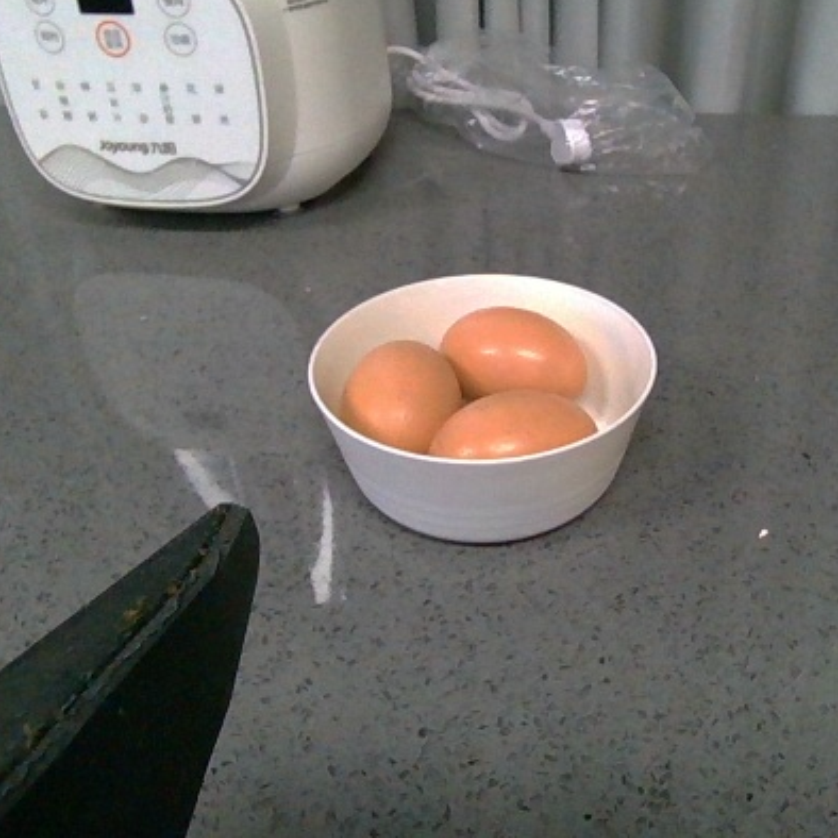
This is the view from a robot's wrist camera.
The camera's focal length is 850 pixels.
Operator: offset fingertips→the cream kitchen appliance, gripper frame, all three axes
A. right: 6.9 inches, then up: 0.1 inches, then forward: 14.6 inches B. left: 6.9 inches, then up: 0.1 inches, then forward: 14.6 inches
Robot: B
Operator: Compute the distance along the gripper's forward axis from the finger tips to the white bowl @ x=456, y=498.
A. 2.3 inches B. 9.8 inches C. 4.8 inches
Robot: C
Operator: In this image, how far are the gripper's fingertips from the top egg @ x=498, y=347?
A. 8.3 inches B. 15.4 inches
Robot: A
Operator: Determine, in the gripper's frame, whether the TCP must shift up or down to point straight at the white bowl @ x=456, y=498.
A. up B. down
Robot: B
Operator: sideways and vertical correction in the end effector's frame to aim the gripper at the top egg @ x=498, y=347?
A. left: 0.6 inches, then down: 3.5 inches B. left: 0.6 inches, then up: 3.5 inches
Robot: A
